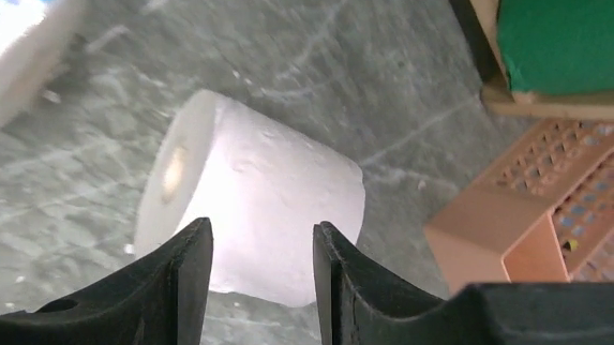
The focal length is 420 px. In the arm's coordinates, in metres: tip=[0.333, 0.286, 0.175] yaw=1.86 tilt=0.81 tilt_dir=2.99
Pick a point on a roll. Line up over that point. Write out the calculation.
Roll: at (231, 167)
Going straight down, the gripper lands at: (221, 191)
Offset right in the picture ≈ 0.006 m
Offset up in the picture ≈ 0.012 m
Picture right, in the arm's axes = (cos(yaw), sin(yaw)) = (cos(1.86), sin(1.86)) = (-0.285, 0.958)
Picture up, in the arm's axes = (-sin(yaw), cos(yaw)) = (-0.958, -0.285)
Move = offset right × picture right + offset up × picture up = 0.006 × (-0.285, 0.958) + 0.012 × (-0.958, -0.285) = (-0.013, 0.002) m
New position = tip + move = (0.333, 0.286) + (-0.013, 0.002) = (0.320, 0.288) m
Length of the move = √((-0.013)² + 0.002²) = 0.013 m
Lined up before moving (within 0.02 m)? 0.013 < 0.02, so yes
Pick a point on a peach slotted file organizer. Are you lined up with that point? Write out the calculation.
Peach slotted file organizer: at (534, 219)
Going straight down, the gripper lands at: (221, 191)
Offset right in the picture ≈ 0.273 m
Offset up in the picture ≈ -0.050 m
Picture right, in the arm's axes = (cos(yaw), sin(yaw)) = (cos(1.86), sin(1.86)) = (-0.285, 0.958)
Picture up, in the arm's axes = (-sin(yaw), cos(yaw)) = (-0.958, -0.285)
Move = offset right × picture right + offset up × picture up = 0.273 × (-0.285, 0.958) + (-0.050) × (-0.958, -0.285) = (-0.030, 0.276) m
New position = tip + move = (0.333, 0.286) + (-0.030, 0.276) = (0.303, 0.562) m
Length of the move = √((-0.030)² + 0.276²) = 0.278 m
Lined up (within 0.02 m)? 0.278 ≥ 0.02, so no
